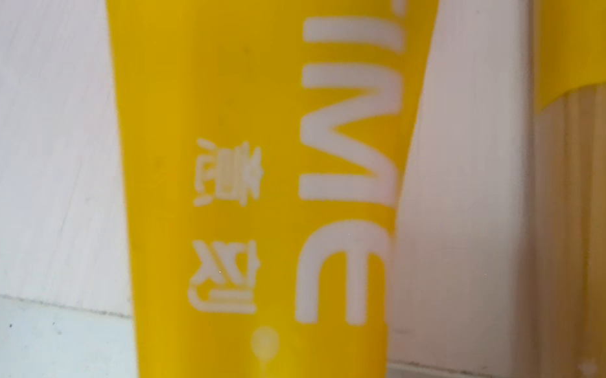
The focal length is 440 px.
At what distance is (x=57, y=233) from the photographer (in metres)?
0.181

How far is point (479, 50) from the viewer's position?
7.67 inches

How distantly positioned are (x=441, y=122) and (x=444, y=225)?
1.62 inches

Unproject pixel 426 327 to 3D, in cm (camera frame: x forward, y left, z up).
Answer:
(15.2, -4.2, -4.5)

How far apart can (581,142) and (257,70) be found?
0.130 metres

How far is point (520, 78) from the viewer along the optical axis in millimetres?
188

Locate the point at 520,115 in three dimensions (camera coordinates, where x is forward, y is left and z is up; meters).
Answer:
(0.181, -0.082, 0.025)

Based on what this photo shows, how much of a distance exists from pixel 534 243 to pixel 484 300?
0.026 metres

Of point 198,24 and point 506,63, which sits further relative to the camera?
point 506,63

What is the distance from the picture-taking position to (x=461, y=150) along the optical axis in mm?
177

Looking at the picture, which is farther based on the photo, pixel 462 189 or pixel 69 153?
pixel 69 153

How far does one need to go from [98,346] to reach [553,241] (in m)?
0.216

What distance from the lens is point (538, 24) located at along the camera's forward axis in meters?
0.188

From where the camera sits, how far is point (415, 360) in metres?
0.148

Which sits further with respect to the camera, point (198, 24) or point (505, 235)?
point (505, 235)

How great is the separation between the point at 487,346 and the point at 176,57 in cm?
13.4

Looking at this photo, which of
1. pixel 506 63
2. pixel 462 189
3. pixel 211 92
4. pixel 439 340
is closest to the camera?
pixel 211 92

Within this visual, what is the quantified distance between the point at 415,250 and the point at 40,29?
0.221 m

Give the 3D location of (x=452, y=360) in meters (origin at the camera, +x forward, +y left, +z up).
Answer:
(0.147, -0.049, -0.054)

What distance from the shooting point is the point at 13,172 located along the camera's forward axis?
0.643 feet

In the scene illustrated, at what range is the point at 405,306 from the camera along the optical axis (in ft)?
0.510

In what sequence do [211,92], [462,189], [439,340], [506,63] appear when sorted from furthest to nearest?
[506,63] > [462,189] > [439,340] > [211,92]

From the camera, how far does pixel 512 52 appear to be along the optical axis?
19.3cm
